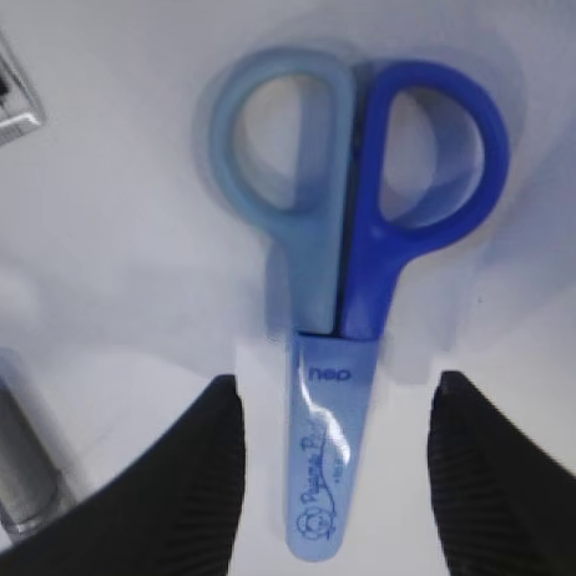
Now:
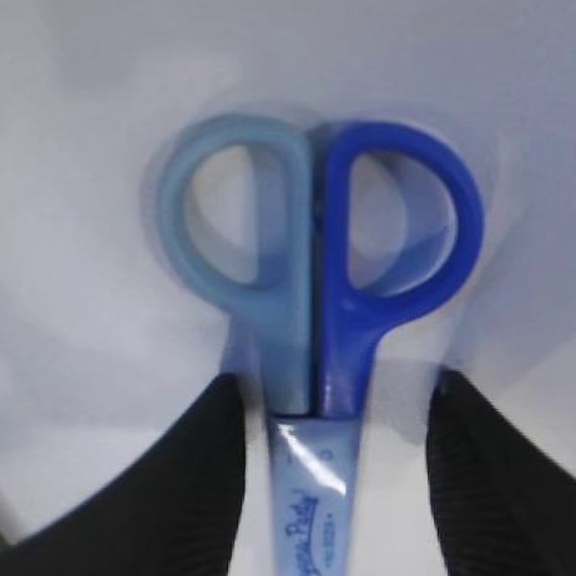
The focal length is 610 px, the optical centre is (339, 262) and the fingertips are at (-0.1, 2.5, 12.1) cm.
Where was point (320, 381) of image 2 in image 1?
[345, 303]
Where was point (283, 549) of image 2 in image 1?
[296, 459]
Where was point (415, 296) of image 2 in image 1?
[440, 227]
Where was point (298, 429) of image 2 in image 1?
[321, 348]
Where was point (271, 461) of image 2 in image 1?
[292, 381]
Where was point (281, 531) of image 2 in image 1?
[295, 443]
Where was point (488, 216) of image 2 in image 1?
[513, 158]
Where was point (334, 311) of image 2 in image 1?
[363, 237]
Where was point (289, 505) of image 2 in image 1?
[306, 421]
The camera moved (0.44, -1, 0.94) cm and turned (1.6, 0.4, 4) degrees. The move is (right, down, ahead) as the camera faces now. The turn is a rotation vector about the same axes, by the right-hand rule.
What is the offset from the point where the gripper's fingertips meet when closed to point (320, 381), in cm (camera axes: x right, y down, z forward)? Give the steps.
Match in image 1: (345, 303)
Lens distortion: small
Without the rotation = (345, 303) rotated by (-1.6, -0.4, -4) degrees = (344, 320)
Disparity in y = 320 - 381 = -61 px
Pixels from centre = 320 - 262 = 58 px
Depth = (focal length · move down - pixels from centre · move ahead) / disparity = (610 · (-1) - 58 · 0.94) / (-61) = (-610 - 54.52) / (-61) = -664.52 / (-61) = 10.9 cm
Right of the camera = (x - centre x) · depth / focal length = (320 - 339) · 10.9 / 610 = -0.3 cm
Down from the camera = (y - centre y) · depth / focal length = (381 - 262) · 10.9 / 610 = 2.1 cm
Offset = (right, down, depth) - fingertips = (-0.3, 2.1, 10.9) - (-0.1, 2.5, 12.1) = (-0.2, -0.4, -1.2) cm
If I closed now, would that point be between the fingertips? yes
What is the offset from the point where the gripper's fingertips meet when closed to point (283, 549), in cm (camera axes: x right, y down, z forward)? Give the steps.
Match in image 1: (296, 459)
Lens distortion: small
Without the rotation = (296, 459) rotated by (-1.6, -0.4, -4) degrees = (306, 481)
Disparity in y = 481 - 549 = -68 px
Pixels from centre = 481 - 262 = 219 px
Depth = (focal length · move down - pixels from centre · move ahead) / disparity = (610 · (-1) - 219 · 0.94) / (-68) = (-610 - 205.86) / (-68) = -815.86 / (-68) = 12.0 cm
Right of the camera = (x - centre x) · depth / focal length = (283 - 339) · 12.0 / 610 = -1.1 cm
Down from the camera = (y - centre y) · depth / focal length = (549 - 262) · 12.0 / 610 = 5.6 cm
Offset = (right, down, depth) - fingertips = (-1.1, 5.6, 12.0) - (-0.1, 2.5, 12.1) = (-1.0, 3.1, -0.1) cm
If I closed now, would that point be between the fingertips? no
